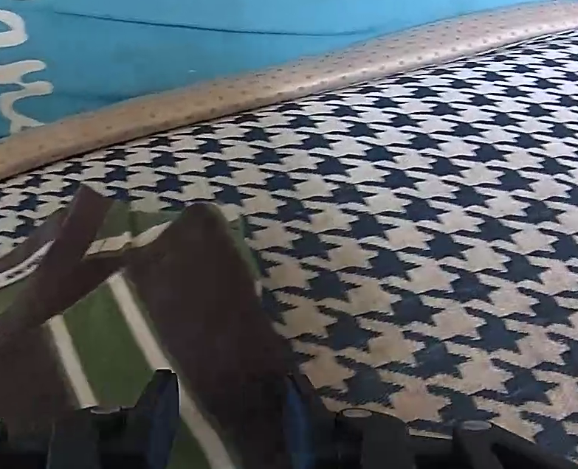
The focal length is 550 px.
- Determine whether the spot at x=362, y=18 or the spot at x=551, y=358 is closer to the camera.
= spot at x=551, y=358
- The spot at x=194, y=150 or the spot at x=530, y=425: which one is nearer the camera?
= spot at x=530, y=425
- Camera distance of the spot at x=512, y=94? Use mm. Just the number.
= 291
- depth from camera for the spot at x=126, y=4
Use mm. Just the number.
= 298
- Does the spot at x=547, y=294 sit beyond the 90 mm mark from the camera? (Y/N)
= Y
